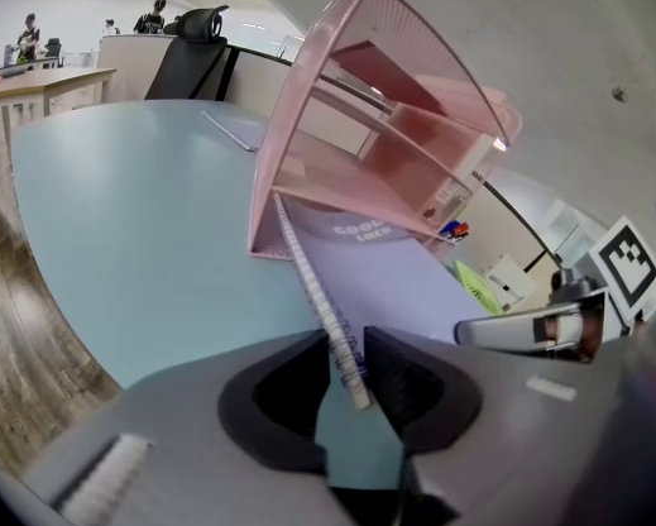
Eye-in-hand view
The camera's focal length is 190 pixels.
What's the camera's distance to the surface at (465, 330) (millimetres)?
roughly 135 mm
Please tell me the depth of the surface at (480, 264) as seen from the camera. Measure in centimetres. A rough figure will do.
roughly 82 cm
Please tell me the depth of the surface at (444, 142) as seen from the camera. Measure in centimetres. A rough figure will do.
roughly 24 cm
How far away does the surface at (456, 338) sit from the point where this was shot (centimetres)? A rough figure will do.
roughly 15 cm
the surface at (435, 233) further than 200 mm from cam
yep
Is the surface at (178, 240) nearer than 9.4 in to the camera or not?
yep
